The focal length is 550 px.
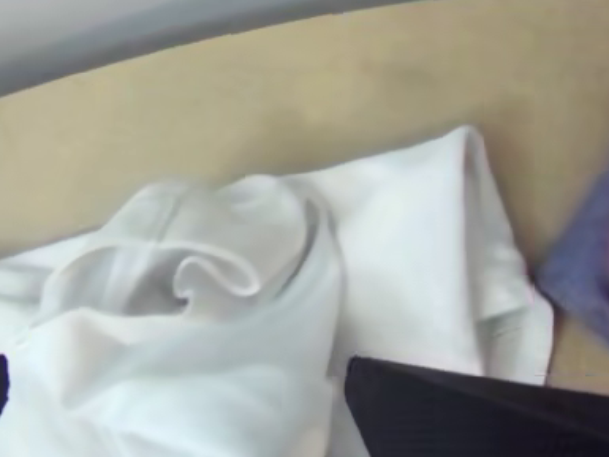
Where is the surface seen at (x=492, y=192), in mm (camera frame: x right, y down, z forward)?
(83, -16, 229)

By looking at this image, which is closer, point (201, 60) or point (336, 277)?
point (336, 277)

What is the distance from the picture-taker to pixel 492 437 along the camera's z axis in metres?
0.07

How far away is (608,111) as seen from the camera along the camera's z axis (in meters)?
0.23

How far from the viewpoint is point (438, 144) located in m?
0.21

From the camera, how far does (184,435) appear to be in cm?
19.6

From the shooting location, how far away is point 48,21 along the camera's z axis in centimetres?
29.7

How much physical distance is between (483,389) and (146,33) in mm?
321

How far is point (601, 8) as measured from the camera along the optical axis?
9.27 inches

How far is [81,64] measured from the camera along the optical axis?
0.34 m

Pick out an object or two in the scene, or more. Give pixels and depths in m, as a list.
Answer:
- shirt (165, 424): 0.198 m

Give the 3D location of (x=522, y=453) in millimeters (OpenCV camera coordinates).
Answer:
(29, 28, 62)

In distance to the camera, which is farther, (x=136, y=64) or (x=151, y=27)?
(x=151, y=27)

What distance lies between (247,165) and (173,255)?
0.07m

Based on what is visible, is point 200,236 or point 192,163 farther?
point 192,163

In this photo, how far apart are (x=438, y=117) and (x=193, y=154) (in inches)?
4.76

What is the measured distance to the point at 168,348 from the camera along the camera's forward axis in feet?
0.70

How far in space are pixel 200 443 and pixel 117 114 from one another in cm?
17.9
